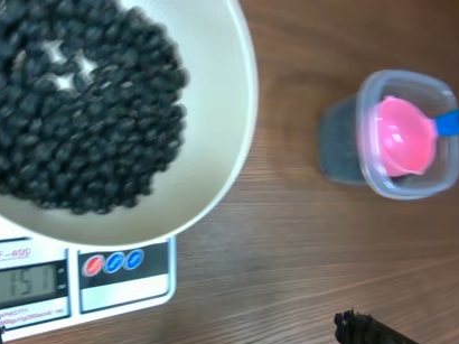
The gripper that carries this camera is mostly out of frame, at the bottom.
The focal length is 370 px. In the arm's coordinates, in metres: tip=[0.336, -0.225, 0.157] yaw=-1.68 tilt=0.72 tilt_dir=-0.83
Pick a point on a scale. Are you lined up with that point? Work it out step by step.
Scale: pixel (58, 286)
Going straight down, the gripper lands at: (54, 269)
Offset right in the picture ≈ 0.003 m
Offset up in the picture ≈ -0.011 m
Picture right, in the arm's axes = (cos(yaw), sin(yaw)) = (cos(-1.68), sin(-1.68)) = (-0.109, -0.994)
Picture up, in the arm's axes = (-sin(yaw), cos(yaw)) = (0.994, -0.109)
Move = offset right · picture right + offset up · picture up = 0.003 · (-0.109, -0.994) + (-0.011) · (0.994, -0.109) = (-0.011, -0.002) m
Target = tip + move = (0.336, -0.225) + (-0.011, -0.002) = (0.325, -0.227) m
Distance to move = √((-0.011)² + (-0.002)²) = 0.011 m
Lined up (within 0.02 m)? 0.011 < 0.02, so yes
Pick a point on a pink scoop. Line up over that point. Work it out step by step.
Pink scoop: pixel (404, 127)
Going straight down, the gripper lands at: (54, 269)
Offset right in the picture ≈ 0.306 m
Offset up in the picture ≈ 0.122 m
Picture right, in the arm's axes = (cos(yaw), sin(yaw)) = (cos(-1.68), sin(-1.68)) = (-0.109, -0.994)
Picture up, in the arm's axes = (-sin(yaw), cos(yaw)) = (0.994, -0.109)
Move = offset right · picture right + offset up · picture up = 0.306 · (-0.109, -0.994) + 0.122 · (0.994, -0.109) = (0.088, -0.317) m
Target = tip + move = (0.336, -0.225) + (0.088, -0.317) = (0.424, -0.542) m
Distance to move = √(0.088² + (-0.317)²) = 0.329 m
Lined up already (within 0.02 m)? 0.329 ≥ 0.02, so no
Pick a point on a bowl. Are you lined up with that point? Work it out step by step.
Bowl: pixel (207, 29)
Going straight down, the gripper lands at: (54, 269)
Offset right in the picture ≈ 0.067 m
Offset up in the picture ≈ 0.140 m
Picture right, in the arm's axes = (cos(yaw), sin(yaw)) = (cos(-1.68), sin(-1.68)) = (-0.109, -0.994)
Picture up, in the arm's axes = (-sin(yaw), cos(yaw)) = (0.994, -0.109)
Move = offset right · picture right + offset up · picture up = 0.067 · (-0.109, -0.994) + 0.140 · (0.994, -0.109) = (0.132, -0.082) m
Target = tip + move = (0.336, -0.225) + (0.132, -0.082) = (0.468, -0.307) m
Distance to move = √(0.132² + (-0.082)²) = 0.155 m
Lined up (within 0.02 m)? 0.155 ≥ 0.02, so no
